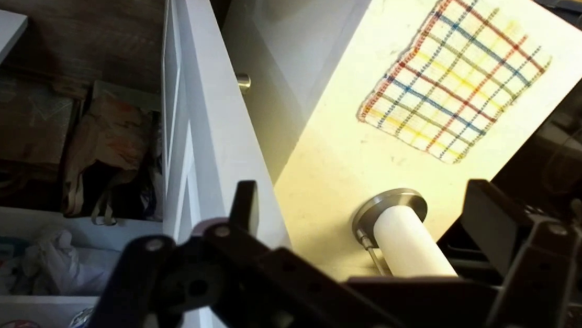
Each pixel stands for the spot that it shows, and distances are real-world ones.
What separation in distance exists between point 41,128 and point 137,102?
0.985ft

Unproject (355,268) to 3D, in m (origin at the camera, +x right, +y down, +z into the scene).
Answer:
(0.157, 0.254, 0.936)

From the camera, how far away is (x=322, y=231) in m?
0.814

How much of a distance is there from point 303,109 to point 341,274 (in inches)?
18.41

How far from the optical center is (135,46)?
1301mm

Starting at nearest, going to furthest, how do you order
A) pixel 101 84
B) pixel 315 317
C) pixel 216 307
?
pixel 315 317 < pixel 216 307 < pixel 101 84

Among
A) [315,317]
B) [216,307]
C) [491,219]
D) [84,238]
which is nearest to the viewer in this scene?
[315,317]

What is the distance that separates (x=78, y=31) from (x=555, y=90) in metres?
1.317

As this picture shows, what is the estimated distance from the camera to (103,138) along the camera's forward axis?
1076 mm

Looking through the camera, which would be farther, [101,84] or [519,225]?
[101,84]

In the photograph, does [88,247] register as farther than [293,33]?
Yes

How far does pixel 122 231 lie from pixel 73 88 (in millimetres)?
532

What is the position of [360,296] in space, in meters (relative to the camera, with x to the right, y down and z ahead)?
(0.014, 0.028, 0.080)

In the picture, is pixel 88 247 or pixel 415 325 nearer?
pixel 415 325

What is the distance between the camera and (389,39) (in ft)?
1.859

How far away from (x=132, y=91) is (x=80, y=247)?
56.3 centimetres

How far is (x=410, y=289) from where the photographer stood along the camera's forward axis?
0.094 m

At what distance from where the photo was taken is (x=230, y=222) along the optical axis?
0.394 feet

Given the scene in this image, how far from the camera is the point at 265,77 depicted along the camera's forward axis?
0.854m

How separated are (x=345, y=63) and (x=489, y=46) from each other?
0.245 meters

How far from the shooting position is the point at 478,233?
150 mm

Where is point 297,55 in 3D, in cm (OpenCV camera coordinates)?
(1.1, -20.4, 71.8)

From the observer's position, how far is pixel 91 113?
3.881 feet
